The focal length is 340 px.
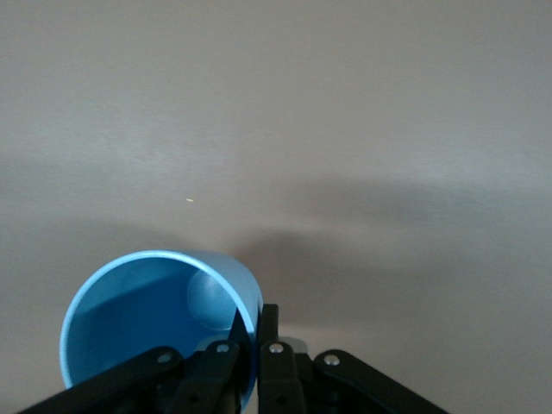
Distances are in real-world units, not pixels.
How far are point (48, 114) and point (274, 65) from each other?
178mm

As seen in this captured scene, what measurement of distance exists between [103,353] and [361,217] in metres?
0.200

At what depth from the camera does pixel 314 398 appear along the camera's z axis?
10.9 cm

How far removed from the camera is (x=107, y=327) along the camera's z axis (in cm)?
14.5

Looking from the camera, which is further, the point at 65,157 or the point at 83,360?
the point at 65,157

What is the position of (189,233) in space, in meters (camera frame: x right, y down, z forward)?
(-0.072, 0.018, 0.268)

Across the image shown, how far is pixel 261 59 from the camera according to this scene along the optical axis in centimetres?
25.6

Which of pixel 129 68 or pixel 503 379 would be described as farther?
pixel 503 379

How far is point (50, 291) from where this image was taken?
269 mm

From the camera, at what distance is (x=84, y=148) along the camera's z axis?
25.9cm

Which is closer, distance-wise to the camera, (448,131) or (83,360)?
(83,360)

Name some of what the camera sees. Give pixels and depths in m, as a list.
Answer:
- small light-blue tapered plastic cup (159, 323): 0.182 m

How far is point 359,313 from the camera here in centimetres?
27.8

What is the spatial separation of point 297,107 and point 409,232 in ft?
0.443

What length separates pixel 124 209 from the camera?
26.4cm

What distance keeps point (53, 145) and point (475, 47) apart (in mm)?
339

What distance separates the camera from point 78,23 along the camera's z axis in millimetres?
250

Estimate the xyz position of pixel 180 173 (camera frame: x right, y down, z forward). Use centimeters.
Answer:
(-7.7, -2.9, 26.3)
